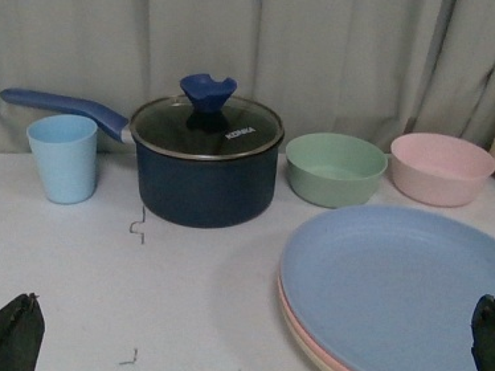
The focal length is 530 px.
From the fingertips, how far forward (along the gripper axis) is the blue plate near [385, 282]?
29.7cm
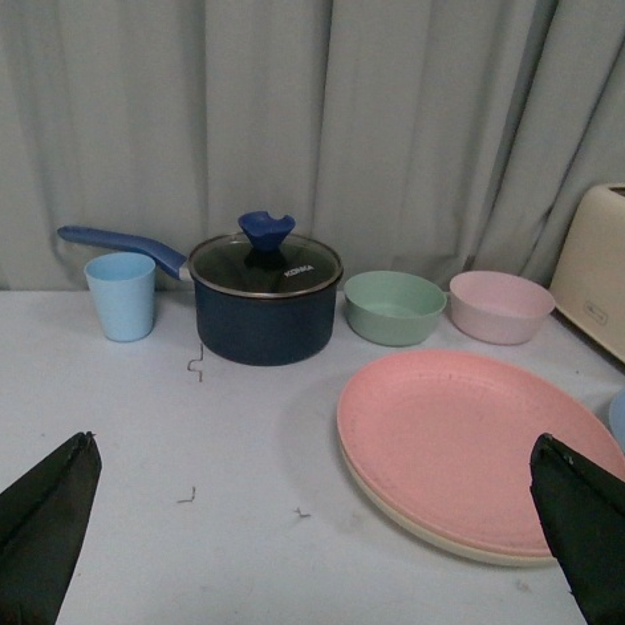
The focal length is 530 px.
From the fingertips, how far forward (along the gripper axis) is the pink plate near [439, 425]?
29.4cm
